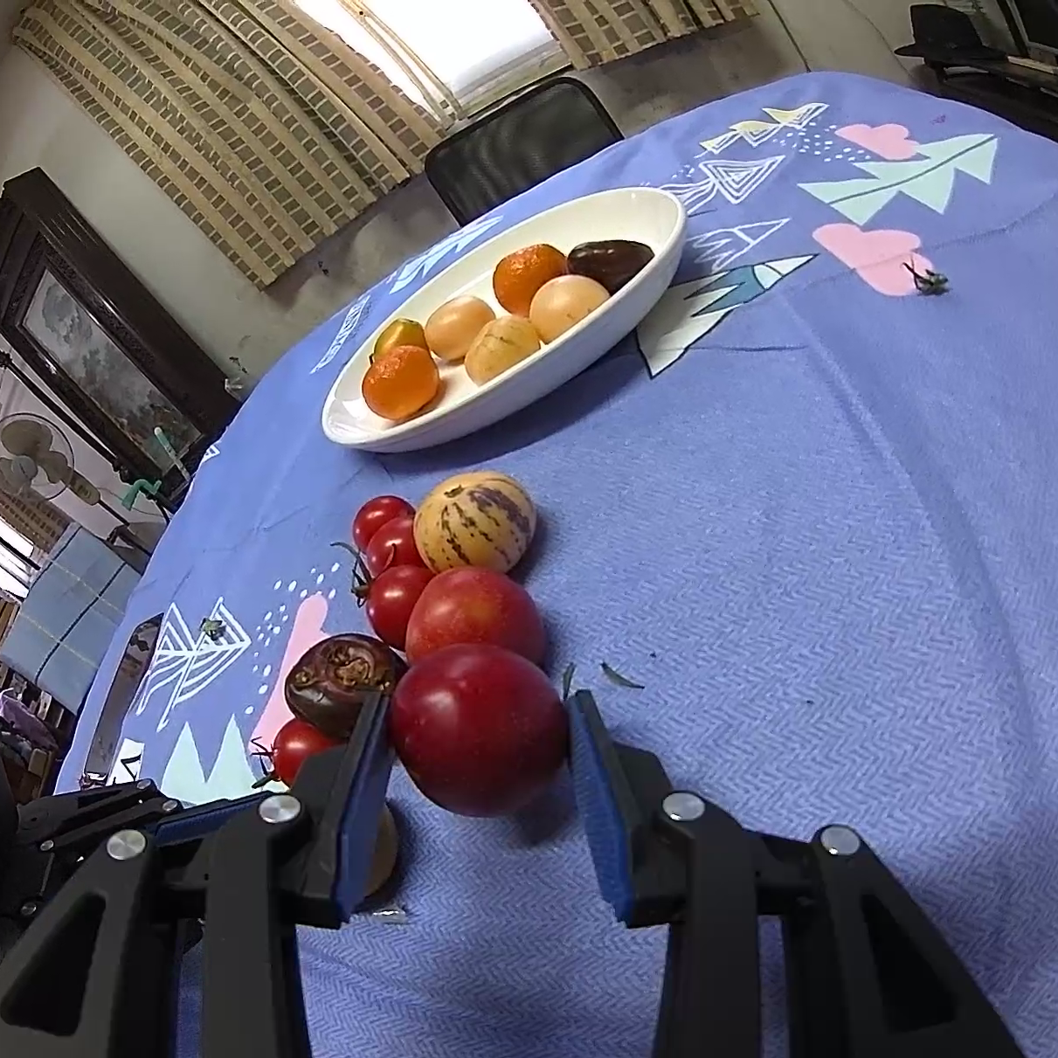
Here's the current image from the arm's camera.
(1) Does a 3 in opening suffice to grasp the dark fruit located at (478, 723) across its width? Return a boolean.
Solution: True
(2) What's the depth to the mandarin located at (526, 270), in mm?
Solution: 258 mm.
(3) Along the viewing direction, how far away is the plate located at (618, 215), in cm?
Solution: 28.9 cm.
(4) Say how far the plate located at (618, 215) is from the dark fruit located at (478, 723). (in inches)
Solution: 13.2 in.
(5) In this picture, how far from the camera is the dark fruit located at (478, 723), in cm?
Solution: 10.4 cm.
